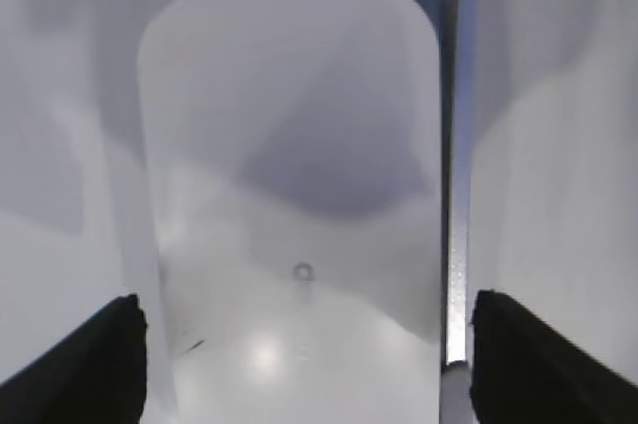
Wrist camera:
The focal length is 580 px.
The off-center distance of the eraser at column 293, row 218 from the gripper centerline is 3 mm to the left.
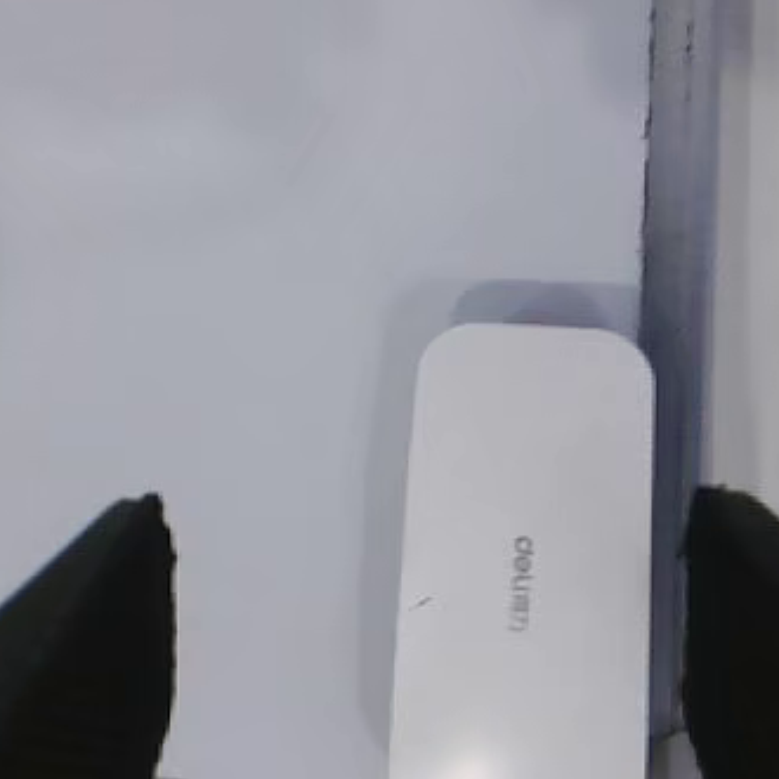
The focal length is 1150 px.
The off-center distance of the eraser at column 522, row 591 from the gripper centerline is 27 mm to the right.
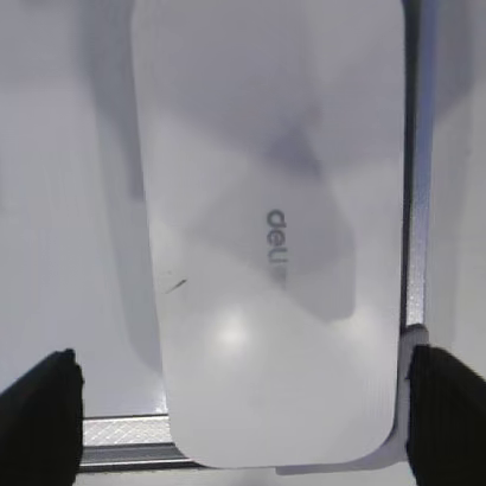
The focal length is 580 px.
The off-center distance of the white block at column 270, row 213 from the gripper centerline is 7 mm to the right.
